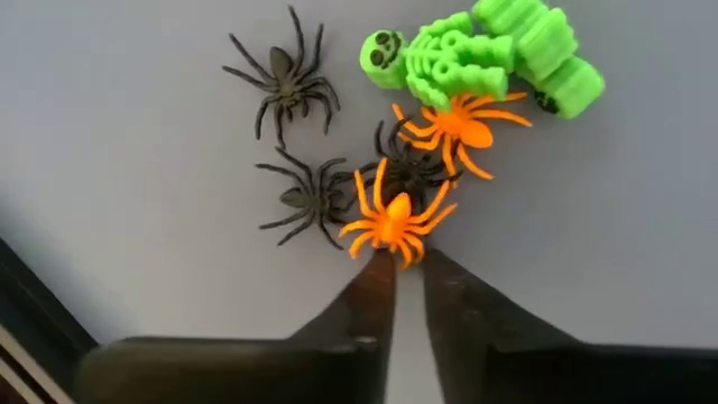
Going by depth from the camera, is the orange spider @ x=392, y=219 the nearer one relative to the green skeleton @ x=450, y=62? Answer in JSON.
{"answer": false}
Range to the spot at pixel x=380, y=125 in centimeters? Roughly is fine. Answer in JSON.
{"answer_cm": 10}
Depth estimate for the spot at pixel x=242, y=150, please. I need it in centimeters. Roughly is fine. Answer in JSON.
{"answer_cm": 11}
